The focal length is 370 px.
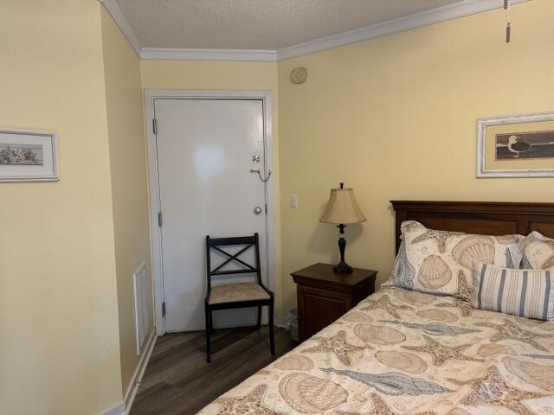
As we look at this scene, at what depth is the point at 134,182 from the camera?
8.79ft

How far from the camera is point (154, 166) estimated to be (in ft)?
10.3

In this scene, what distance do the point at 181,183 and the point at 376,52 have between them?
1.89 metres

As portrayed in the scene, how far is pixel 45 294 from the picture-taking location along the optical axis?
1.88 m

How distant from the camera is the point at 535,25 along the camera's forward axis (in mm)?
2135

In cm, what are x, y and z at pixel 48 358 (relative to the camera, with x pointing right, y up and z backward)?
(-117, -78, -190)

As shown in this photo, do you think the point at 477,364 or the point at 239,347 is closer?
the point at 477,364

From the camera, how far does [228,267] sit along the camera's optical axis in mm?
3287

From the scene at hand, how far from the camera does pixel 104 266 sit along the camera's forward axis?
206cm

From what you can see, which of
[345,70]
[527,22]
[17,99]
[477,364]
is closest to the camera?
[477,364]

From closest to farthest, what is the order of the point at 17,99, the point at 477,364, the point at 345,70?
the point at 477,364 < the point at 17,99 < the point at 345,70

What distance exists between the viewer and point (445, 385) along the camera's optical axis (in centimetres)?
123

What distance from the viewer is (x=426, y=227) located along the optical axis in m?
2.46

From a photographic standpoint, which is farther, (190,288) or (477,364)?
(190,288)

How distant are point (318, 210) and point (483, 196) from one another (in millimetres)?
1238

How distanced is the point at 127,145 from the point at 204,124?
0.84 meters

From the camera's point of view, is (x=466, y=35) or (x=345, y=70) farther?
(x=345, y=70)

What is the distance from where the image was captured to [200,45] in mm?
3020

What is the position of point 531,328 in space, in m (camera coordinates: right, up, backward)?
(1.14, -0.54, -1.66)

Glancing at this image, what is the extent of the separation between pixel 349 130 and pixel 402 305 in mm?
1475

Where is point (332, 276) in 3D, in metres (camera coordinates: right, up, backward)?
(0.40, -0.49, -2.64)

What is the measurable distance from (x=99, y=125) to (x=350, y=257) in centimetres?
201

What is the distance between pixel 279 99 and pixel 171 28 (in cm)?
104
